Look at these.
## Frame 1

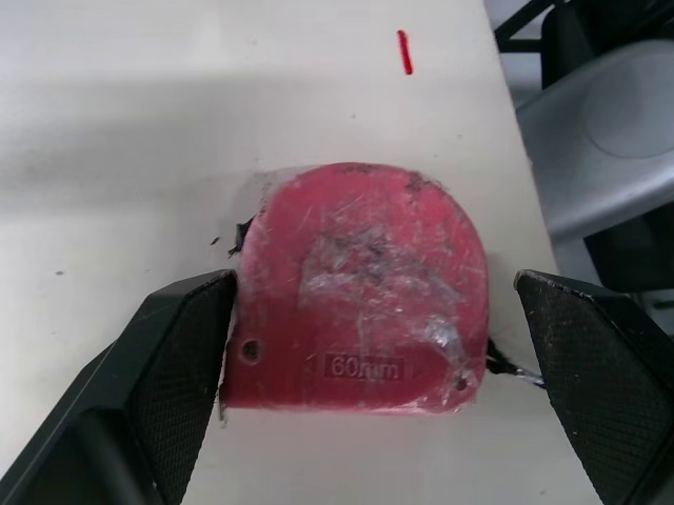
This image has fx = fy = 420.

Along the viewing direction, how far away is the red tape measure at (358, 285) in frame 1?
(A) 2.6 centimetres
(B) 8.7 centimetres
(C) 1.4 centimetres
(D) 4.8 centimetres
(B)
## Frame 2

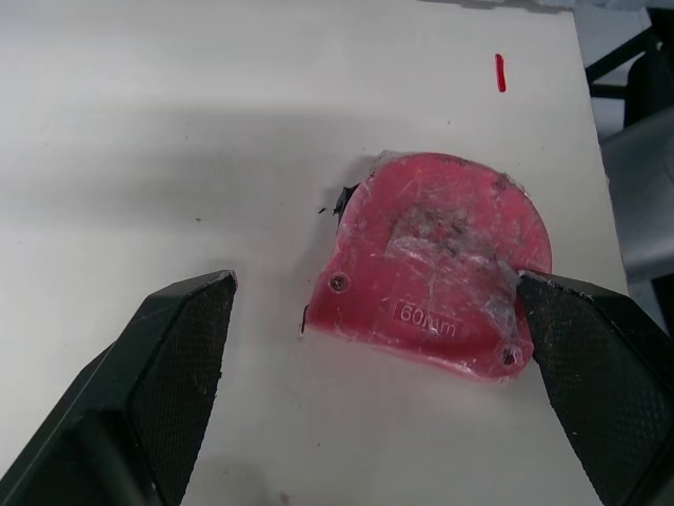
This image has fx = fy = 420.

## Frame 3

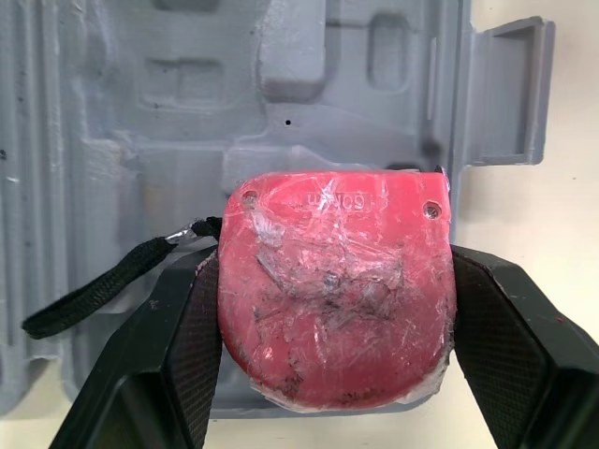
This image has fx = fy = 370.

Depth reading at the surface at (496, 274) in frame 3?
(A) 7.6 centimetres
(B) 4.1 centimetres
(A)
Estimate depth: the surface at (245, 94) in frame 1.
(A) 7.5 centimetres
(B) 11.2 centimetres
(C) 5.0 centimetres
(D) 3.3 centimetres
(B)
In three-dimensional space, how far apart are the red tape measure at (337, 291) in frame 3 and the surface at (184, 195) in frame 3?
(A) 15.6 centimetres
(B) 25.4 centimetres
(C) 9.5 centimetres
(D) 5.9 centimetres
(D)
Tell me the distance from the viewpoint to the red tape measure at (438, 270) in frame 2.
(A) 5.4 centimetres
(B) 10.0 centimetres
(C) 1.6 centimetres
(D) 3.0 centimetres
(B)
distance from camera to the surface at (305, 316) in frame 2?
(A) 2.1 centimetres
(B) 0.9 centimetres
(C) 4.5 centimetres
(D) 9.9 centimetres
(D)
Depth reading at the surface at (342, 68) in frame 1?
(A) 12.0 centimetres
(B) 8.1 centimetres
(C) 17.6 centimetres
(A)
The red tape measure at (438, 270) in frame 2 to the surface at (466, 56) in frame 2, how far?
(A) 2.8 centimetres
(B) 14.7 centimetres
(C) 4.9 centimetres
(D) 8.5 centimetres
(D)
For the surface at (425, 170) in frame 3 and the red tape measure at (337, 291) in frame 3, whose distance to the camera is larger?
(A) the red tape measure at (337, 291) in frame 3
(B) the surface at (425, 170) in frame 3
(B)
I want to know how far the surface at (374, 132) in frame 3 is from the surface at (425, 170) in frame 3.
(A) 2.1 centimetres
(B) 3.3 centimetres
(A)
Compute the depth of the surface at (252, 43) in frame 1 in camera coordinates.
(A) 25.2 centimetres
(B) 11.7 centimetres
(B)
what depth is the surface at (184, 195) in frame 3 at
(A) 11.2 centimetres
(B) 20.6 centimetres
(A)
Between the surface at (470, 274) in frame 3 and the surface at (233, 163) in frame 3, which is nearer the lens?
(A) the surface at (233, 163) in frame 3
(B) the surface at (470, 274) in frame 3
(B)
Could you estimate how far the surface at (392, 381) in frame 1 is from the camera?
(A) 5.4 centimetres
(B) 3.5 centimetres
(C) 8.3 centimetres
(C)
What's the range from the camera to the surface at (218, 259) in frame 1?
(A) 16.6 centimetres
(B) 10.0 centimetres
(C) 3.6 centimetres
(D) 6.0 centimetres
(B)
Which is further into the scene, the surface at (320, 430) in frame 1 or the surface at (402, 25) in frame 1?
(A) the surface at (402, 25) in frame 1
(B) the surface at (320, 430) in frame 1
(A)
